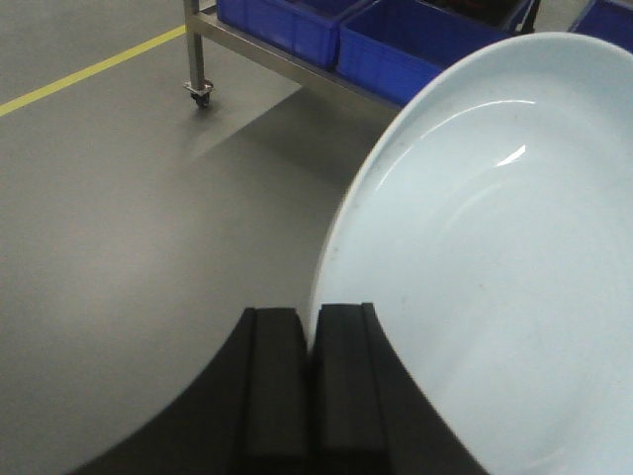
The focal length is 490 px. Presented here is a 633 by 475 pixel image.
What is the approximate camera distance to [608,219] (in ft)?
0.58

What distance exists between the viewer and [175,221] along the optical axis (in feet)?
4.77

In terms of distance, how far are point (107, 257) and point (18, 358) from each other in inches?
12.76

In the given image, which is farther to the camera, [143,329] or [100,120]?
[100,120]

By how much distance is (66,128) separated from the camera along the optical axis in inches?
66.39

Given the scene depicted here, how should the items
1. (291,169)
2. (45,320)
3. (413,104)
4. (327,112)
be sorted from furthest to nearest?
(327,112) > (291,169) > (45,320) > (413,104)

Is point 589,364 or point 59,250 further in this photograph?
point 59,250

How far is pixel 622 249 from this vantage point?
17.8 cm

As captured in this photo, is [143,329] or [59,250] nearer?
[143,329]

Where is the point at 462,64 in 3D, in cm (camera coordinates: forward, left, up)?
(13.7, -4.4, 4.3)

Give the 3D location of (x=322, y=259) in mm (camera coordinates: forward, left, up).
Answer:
(126, -5, -11)

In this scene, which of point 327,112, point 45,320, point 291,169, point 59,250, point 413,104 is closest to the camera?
point 413,104

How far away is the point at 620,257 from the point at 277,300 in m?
1.15

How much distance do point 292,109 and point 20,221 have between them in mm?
1010

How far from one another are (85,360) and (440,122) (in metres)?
1.19

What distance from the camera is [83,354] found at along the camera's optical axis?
115.3 centimetres

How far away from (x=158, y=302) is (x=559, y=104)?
4.009 feet

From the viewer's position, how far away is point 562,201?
170 millimetres

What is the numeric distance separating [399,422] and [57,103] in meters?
1.98

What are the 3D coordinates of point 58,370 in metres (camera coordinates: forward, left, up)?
(1.121, 0.563, -0.352)

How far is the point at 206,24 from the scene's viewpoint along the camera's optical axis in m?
1.52

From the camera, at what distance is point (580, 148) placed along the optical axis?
0.17 m

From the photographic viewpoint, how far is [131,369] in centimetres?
114.2
